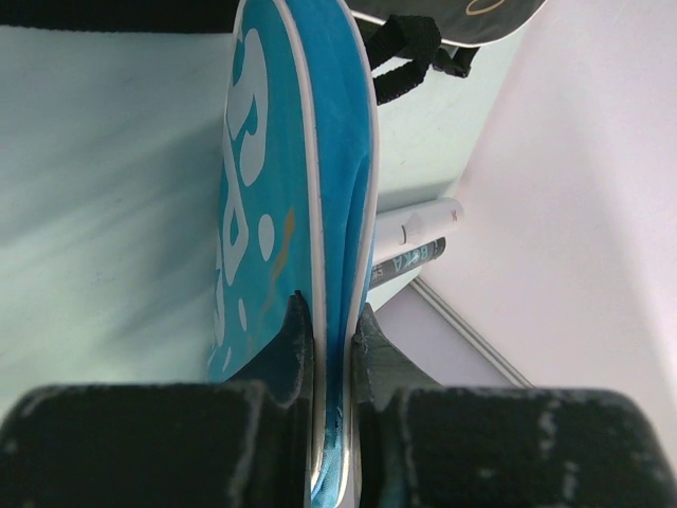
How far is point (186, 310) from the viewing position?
416 millimetres

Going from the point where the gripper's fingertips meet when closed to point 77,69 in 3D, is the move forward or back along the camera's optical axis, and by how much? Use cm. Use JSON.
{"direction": "forward", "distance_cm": 4.8}

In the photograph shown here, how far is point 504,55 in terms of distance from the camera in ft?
1.71

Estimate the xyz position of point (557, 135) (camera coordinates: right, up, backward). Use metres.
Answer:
(0.301, 0.170, -0.572)

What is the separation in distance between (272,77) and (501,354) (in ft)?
3.35

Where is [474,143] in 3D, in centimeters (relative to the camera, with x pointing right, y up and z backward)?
(21.8, 18.8, -67.8)

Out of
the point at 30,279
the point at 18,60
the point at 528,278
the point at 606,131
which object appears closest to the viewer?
the point at 18,60

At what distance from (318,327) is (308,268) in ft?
0.06

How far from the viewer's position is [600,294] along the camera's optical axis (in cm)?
67.6

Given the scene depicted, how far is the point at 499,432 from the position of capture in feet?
0.10

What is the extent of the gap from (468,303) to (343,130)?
95.4 centimetres

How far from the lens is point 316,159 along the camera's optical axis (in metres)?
0.12

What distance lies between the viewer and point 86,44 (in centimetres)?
19.3

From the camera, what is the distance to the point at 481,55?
47.9 centimetres

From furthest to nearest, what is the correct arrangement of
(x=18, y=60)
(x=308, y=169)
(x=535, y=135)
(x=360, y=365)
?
(x=535, y=135) → (x=18, y=60) → (x=308, y=169) → (x=360, y=365)

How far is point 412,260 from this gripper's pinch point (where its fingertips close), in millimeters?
537

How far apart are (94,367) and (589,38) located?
0.63 m

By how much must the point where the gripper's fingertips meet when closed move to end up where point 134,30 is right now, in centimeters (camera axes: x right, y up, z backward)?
(-9.7, 12.6, -4.5)

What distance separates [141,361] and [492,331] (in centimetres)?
81.8

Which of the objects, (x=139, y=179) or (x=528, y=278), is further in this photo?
(x=528, y=278)

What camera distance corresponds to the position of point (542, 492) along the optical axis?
0.096ft

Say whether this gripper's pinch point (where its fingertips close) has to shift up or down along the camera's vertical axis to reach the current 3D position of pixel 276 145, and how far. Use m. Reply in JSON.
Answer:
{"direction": "up", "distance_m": 0.057}

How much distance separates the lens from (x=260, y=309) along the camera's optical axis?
17.7cm

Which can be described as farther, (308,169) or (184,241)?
(184,241)

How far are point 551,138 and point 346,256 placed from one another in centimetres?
58.0

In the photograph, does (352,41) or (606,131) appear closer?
(352,41)

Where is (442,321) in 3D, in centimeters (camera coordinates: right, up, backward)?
(27.1, -17.1, -111.3)
